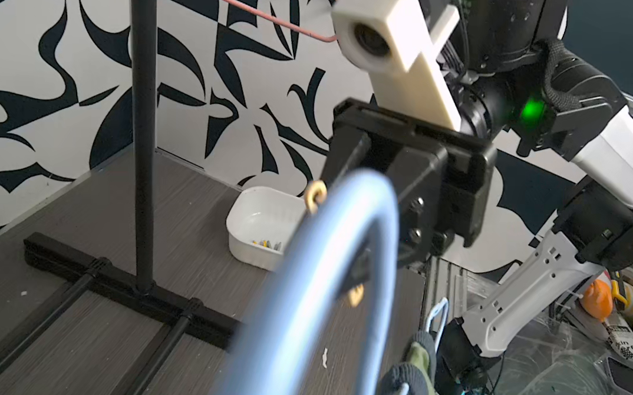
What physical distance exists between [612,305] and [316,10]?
0.828 metres

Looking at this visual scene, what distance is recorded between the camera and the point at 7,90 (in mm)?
625

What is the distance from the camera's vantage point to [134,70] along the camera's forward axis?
1.396 feet

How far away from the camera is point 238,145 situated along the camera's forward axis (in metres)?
0.918

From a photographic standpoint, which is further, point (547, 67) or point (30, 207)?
point (30, 207)

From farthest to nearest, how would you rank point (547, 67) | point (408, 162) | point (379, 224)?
point (547, 67) → point (408, 162) → point (379, 224)

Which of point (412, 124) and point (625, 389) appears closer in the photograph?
point (412, 124)

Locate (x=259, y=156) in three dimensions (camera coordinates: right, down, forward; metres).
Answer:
(-0.124, -0.085, 0.919)

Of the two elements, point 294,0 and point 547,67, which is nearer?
point 547,67

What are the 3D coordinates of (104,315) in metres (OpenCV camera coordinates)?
(-0.313, 0.167, 0.606)

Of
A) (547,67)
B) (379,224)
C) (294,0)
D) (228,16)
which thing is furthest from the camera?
(228,16)

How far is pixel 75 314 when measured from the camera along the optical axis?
598mm

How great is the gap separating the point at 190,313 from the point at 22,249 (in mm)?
288

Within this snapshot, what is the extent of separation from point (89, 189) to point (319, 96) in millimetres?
476

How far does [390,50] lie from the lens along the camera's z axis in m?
0.185

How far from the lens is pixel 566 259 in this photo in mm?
480

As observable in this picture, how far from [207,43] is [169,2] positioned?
0.092 m

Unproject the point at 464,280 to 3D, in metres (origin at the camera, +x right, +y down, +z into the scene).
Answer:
(0.343, 0.180, 0.876)

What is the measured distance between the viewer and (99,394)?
0.526m

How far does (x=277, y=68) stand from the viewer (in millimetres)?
797

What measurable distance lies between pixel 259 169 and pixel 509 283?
1.948 ft

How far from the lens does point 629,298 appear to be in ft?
2.790

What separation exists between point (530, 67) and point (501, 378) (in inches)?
24.34
